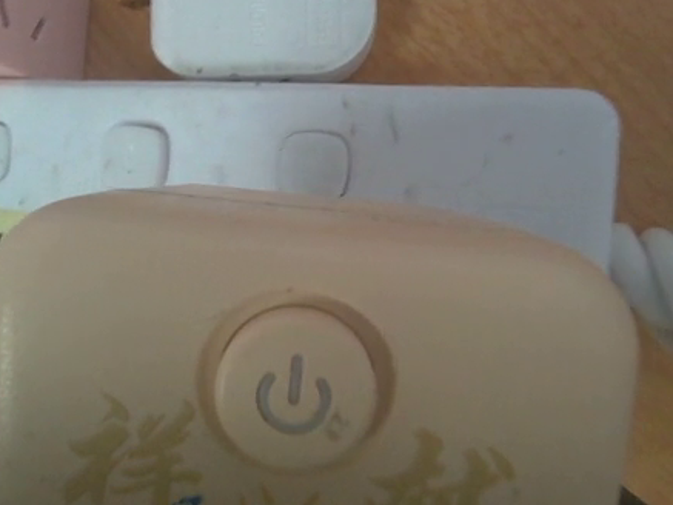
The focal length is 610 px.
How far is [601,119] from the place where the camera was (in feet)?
0.405

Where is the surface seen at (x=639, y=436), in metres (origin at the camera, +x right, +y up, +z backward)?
(0.072, -0.044, -0.153)

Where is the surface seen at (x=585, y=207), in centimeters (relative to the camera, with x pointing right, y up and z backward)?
(4.9, 0.9, -12.4)

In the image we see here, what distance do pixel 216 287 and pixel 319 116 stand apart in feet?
0.266

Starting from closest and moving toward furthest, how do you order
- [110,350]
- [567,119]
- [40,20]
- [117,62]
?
1. [110,350]
2. [567,119]
3. [40,20]
4. [117,62]

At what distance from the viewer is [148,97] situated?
0.135 metres

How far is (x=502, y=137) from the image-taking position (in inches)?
4.93

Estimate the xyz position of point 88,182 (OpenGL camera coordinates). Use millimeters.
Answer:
(-58, 16, -136)

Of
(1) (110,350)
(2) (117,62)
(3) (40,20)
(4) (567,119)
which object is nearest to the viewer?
(1) (110,350)

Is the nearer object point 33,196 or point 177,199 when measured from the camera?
point 177,199

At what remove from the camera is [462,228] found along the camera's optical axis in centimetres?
6.2

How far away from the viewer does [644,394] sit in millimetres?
152

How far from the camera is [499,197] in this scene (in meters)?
0.125

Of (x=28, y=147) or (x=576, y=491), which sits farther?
(x=28, y=147)

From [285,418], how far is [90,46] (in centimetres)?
14.8

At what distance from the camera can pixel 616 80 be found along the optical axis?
0.489 ft

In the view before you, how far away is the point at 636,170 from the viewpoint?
15.0cm

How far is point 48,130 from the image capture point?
137 millimetres

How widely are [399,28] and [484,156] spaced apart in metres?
0.050

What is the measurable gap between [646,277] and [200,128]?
0.098m

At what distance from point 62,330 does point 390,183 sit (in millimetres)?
84

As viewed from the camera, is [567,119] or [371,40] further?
[371,40]

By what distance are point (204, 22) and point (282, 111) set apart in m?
0.034
